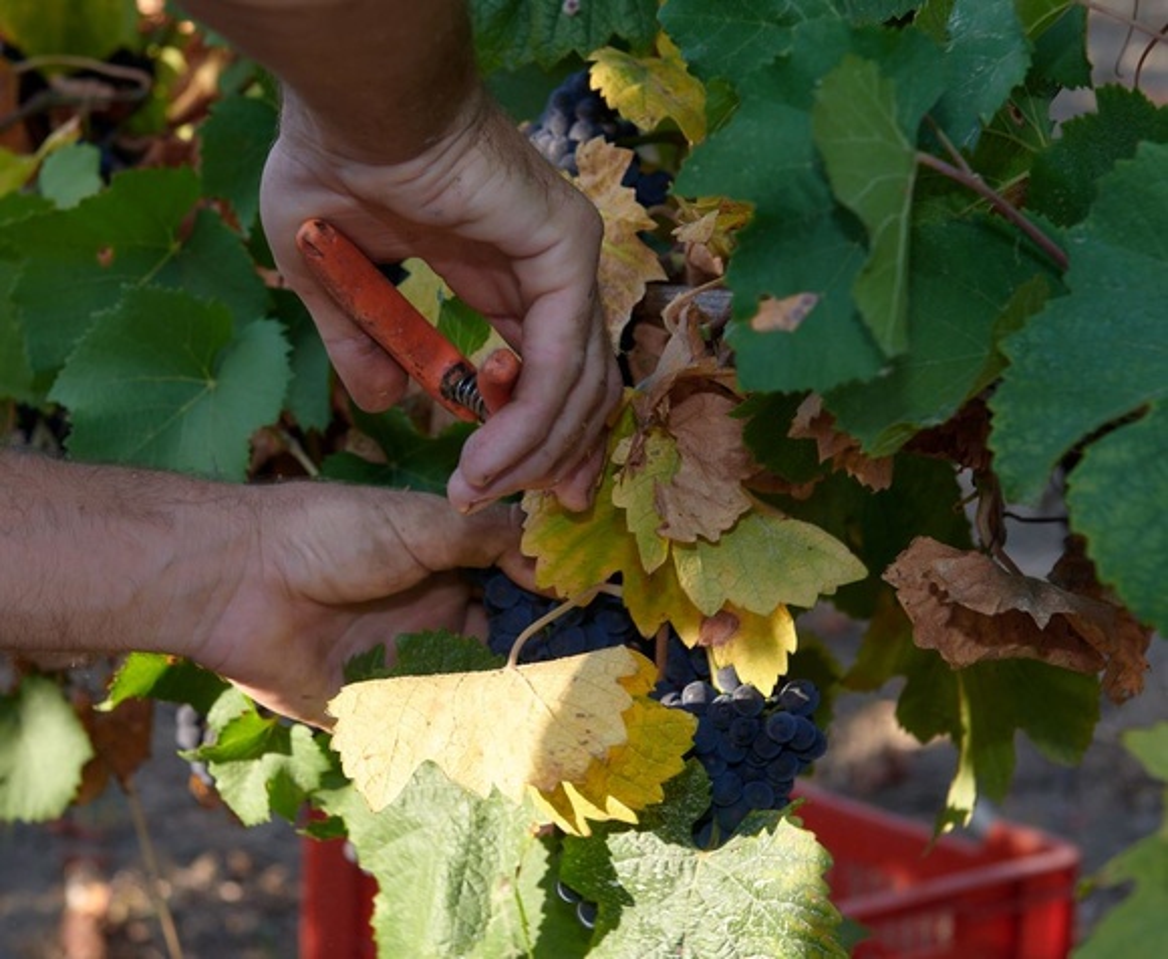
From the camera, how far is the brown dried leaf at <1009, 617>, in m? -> 0.779m.
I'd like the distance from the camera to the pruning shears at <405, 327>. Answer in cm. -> 80.9cm.
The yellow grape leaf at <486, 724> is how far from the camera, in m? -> 0.765m.
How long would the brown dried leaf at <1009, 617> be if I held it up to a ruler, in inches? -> 3.4in.
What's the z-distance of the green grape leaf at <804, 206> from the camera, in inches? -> 26.7in.
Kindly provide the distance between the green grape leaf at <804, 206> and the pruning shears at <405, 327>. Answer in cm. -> 17.9cm.
